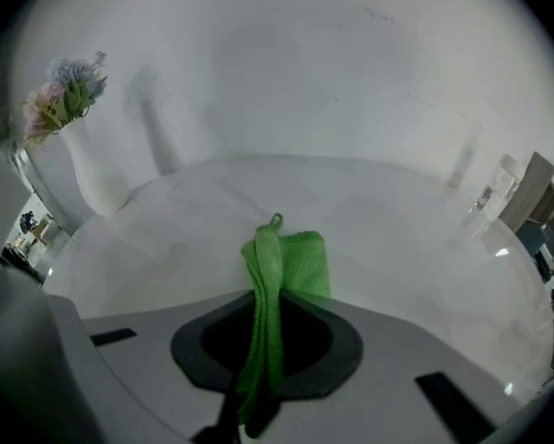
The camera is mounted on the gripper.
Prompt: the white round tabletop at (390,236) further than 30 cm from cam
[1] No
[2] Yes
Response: 1

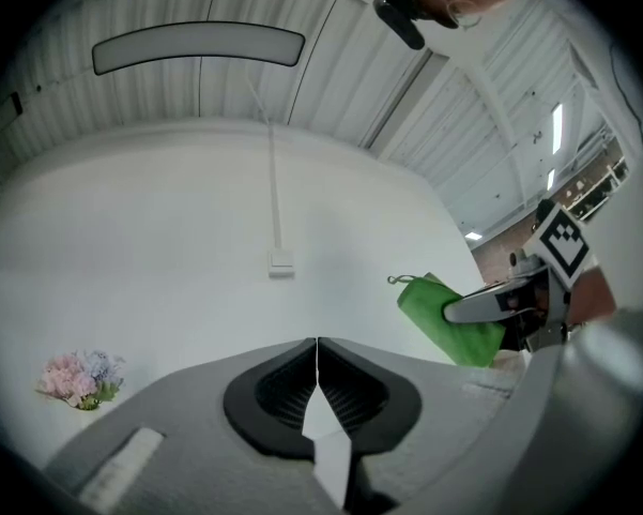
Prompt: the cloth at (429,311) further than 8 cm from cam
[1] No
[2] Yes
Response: 2

